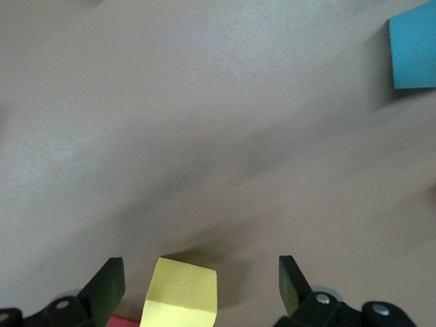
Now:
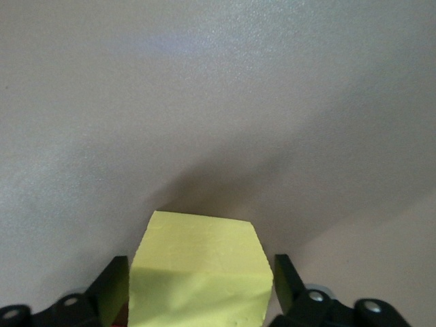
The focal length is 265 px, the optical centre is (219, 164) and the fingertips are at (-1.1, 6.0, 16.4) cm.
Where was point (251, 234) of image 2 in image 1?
[213, 282]
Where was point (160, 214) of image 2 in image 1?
[163, 260]
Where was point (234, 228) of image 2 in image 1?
[204, 276]
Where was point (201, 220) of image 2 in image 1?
[186, 267]
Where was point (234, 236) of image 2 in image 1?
[203, 282]
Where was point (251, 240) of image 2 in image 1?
[212, 286]
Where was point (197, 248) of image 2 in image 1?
[180, 289]
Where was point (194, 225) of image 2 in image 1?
[181, 271]
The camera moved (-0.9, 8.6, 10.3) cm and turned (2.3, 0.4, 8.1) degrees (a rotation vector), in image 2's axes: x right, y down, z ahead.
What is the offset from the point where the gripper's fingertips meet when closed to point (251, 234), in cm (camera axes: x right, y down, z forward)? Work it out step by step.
In image 1: (213, 282)
Lens distortion: small
With the camera's turn undone = (213, 282) rotated by (-2.3, -0.4, -8.1) degrees = (229, 295)
Disparity in y = 295 - 234 = 61 px
Pixels from centre = 295 - 164 = 131 px
Depth = (focal length * move down - pixels from centre * move ahead) / disparity = (265 * 8.6 - 131 * 10.3) / 61 = (2279 - 1349.3) / 61 = 929.7 / 61 = 15.2 cm
Right of the camera = (x - centre x) * depth / focal length = (251 - 219) * 15.2 / 265 = 1.8 cm
Down from the camera = (y - centre y) * depth / focal length = (234 - 164) * 15.2 / 265 = 4.0 cm
Offset = (right, down, depth) - fingertips = (1.8, 4.0, 15.2) - (-1.1, 6.0, 16.4) = (2.9, -2.0, -1.2) cm
Between the fingers? no
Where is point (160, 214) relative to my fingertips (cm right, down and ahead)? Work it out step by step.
In image 1: (163, 260)
Lens distortion: small
With the camera's turn undone = (163, 260) rotated by (-2.3, -0.4, -8.1) degrees = (175, 280)
Disparity in y = 280 - 214 = 66 px
Pixels from centre = 280 - 164 = 116 px
Depth = (focal length * move down - pixels from centre * move ahead) / disparity = (265 * 8.6 - 116 * 10.3) / 66 = (2279 - 1194.8) / 66 = 1084.2 / 66 = 16.4 cm
Right of the camera = (x - centre x) * depth / focal length = (160 - 219) * 16.4 / 265 = -3.7 cm
Down from the camera = (y - centre y) * depth / focal length = (214 - 164) * 16.4 / 265 = 3.1 cm
Offset = (right, down, depth) - fingertips = (-3.7, 3.1, 16.4) - (-1.1, 6.0, 16.4) = (-2.6, -2.9, 0.0) cm
Between the fingers? no
